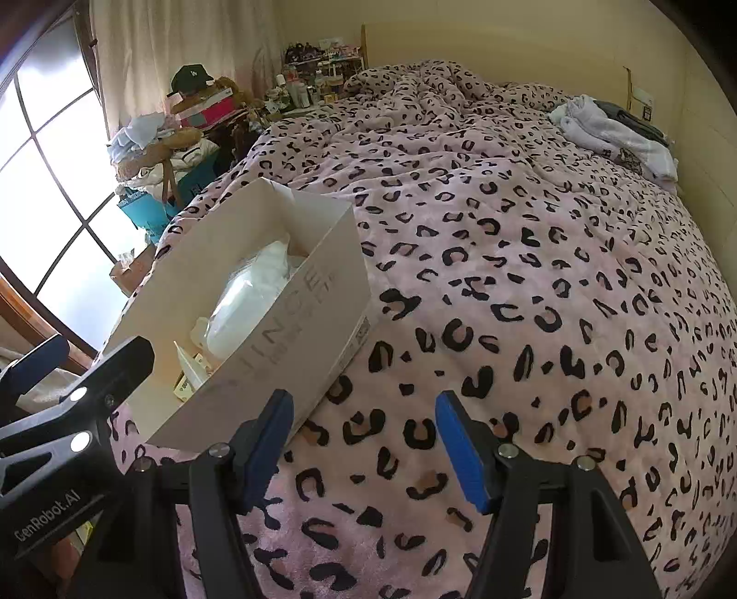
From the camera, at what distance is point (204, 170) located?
0.891m

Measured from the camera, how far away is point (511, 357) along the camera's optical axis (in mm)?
266

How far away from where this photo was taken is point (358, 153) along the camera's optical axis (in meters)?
0.595

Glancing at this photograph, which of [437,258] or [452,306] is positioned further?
[437,258]

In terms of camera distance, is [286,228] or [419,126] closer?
[286,228]

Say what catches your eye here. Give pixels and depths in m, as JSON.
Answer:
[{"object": "box", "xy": [295, 341], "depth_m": 0.185}]

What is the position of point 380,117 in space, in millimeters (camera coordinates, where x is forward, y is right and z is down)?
(696, 53, -605)

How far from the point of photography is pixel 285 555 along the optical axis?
18.5 centimetres

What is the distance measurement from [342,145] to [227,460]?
74.7cm

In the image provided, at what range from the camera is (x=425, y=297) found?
12.70 inches

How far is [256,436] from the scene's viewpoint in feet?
0.280

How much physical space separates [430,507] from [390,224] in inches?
14.55

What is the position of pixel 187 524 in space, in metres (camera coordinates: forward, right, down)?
(0.198, -0.188, 0.220)

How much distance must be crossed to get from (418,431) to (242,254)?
23.3 centimetres

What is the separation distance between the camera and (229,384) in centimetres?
14.6

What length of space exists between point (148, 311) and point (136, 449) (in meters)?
0.224

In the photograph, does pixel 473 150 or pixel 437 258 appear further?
pixel 473 150

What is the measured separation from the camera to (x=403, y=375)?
28.3 cm
